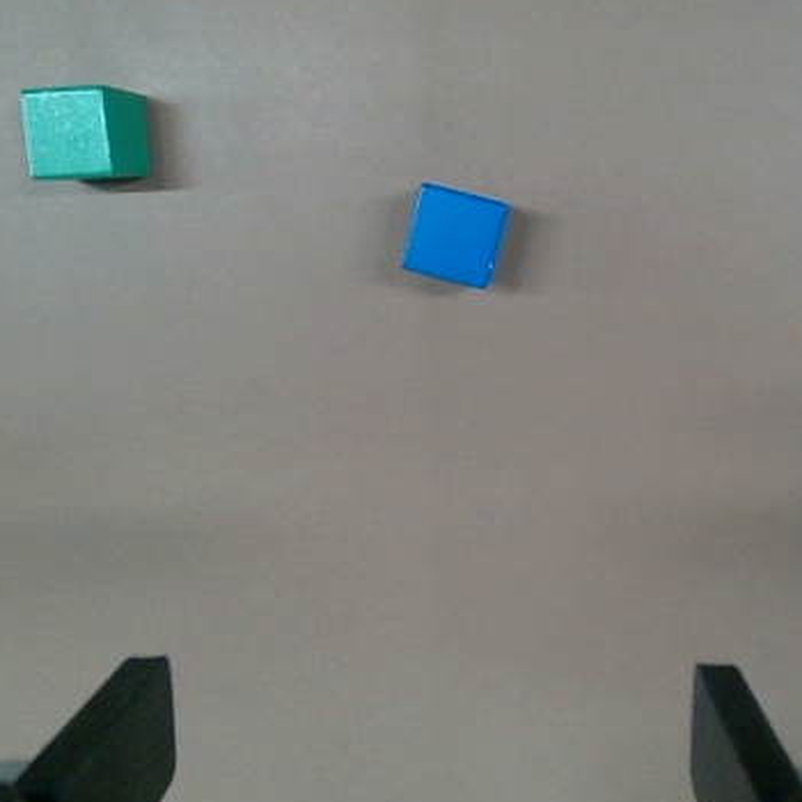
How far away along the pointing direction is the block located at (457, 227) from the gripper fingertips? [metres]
around 0.33 metres
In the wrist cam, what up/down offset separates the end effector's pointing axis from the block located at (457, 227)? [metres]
0.10 metres up
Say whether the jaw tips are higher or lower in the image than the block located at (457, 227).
lower
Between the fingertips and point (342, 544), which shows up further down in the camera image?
the fingertips
